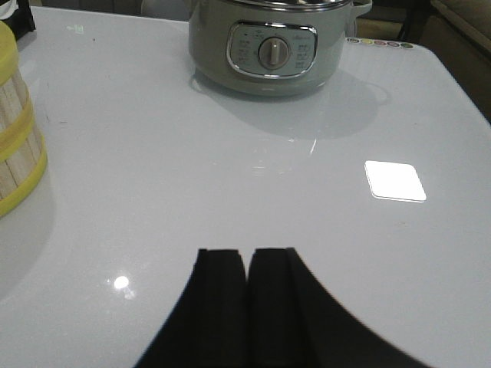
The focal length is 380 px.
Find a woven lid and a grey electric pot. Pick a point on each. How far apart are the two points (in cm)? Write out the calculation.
Woven lid: at (12, 57), depth ~ 35.2 cm
Grey electric pot: at (258, 47), depth ~ 50.1 cm
Difference in the image plane ~ 24.0 cm
Depth difference = 50.1 - 35.2 = 14.9 cm
Distance = sqrt(difference in the image plane**2 + depth difference**2) = sqrt(24.0**2 + 14.9**2) = 28.2 cm
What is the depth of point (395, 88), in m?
0.650
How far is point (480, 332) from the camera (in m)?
0.321
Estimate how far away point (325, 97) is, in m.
0.605
